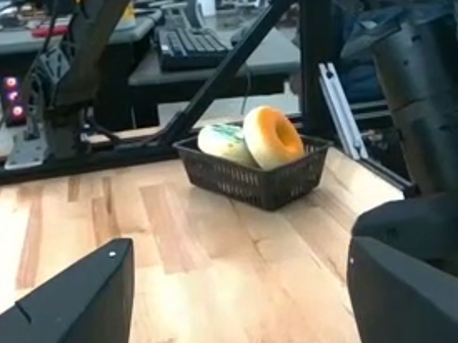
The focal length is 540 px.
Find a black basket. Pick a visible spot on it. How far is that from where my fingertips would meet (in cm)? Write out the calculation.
Where the fingertips would meet: pixel (244, 257), depth ≈ 11.0 cm
Black basket: pixel (265, 188), depth ≈ 55.6 cm
Ahead = object depth − fingertip depth = 55.6 − 11.0 = 44.6 cm
Right of the fingertips ≈ 6.3 cm
Down from the fingertips ≈ 0.8 cm
Total distance = √(ahead² + right² + down²) = √(44.6² + 6.3² + 0.8²) = 45.0 cm
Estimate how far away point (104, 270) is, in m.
0.087
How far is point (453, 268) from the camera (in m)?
0.306
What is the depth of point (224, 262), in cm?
47.6
